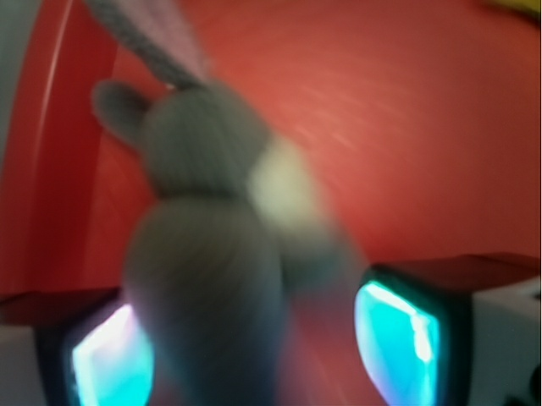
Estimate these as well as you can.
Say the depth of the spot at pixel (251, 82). Its depth is about 0.10 metres.
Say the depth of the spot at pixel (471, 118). Its depth is about 0.10 metres.
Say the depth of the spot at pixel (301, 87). Its depth is about 0.10 metres.
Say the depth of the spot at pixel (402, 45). Its depth is about 0.10 metres.
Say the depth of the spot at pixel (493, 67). Its depth is about 0.10 metres.
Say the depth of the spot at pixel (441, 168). Its depth is about 0.10 metres.
